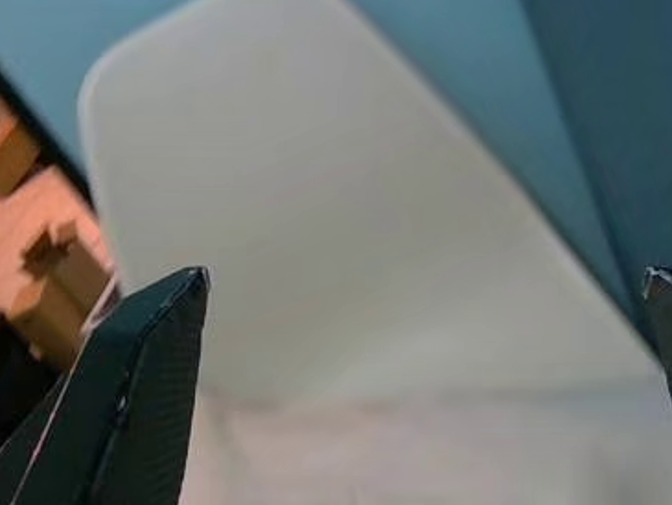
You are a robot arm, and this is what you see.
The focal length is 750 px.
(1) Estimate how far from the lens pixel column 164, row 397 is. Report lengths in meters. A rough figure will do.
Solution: About 0.09m from the camera.
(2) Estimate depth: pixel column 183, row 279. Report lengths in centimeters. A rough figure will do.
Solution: 11cm.
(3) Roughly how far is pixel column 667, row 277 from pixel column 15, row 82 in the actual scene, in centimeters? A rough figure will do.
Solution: Estimated: 64cm.
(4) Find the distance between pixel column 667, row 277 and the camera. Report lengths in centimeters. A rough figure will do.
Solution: 11cm, roughly.
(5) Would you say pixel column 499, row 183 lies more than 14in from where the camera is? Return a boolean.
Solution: True
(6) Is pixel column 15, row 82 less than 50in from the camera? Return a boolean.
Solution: True
